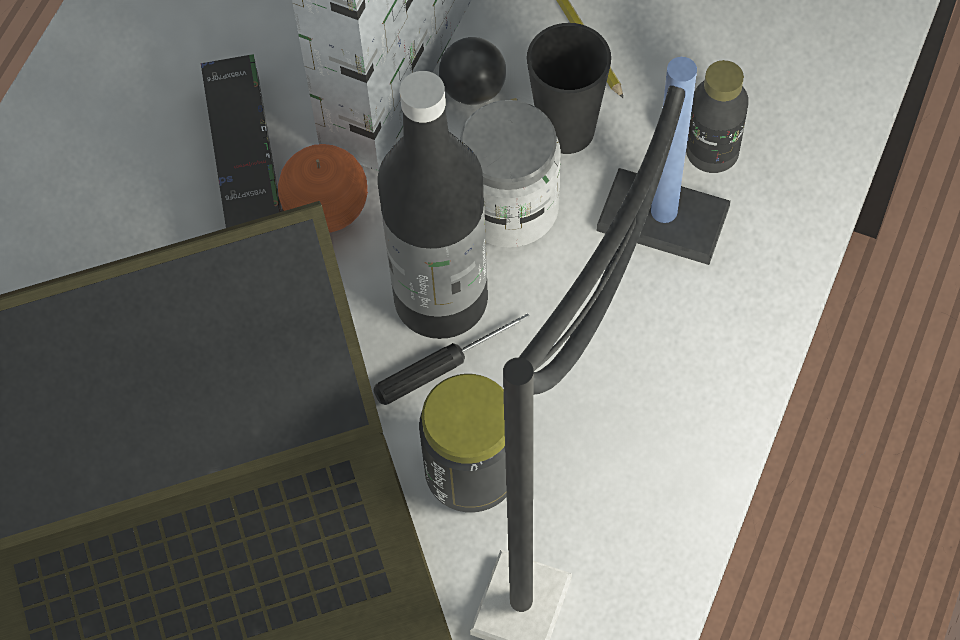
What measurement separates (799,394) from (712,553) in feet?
2.558

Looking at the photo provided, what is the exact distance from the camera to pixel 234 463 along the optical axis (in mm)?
1459

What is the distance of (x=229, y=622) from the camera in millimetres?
1413

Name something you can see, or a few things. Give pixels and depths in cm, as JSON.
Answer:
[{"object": "bottle", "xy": [717, 118], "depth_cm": 151.8}, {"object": "jar", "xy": [515, 170], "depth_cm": 147.3}]

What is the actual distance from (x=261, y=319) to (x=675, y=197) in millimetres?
348

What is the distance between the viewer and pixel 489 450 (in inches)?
53.76

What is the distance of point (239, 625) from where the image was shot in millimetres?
1412

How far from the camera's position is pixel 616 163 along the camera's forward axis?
5.236 feet

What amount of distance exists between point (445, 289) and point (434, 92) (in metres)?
0.220

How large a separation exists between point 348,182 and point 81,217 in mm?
234

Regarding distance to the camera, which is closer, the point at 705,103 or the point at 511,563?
the point at 511,563

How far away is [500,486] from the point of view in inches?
56.23

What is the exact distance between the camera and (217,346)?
55.54 inches

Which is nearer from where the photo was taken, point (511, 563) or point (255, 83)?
point (511, 563)

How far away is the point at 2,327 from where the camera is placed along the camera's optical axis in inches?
53.62

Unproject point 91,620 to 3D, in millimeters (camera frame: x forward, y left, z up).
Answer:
(1416, 287, -222)

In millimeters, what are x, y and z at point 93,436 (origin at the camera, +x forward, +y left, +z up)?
(1419, 286, -86)

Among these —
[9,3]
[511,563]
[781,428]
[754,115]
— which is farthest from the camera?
[9,3]
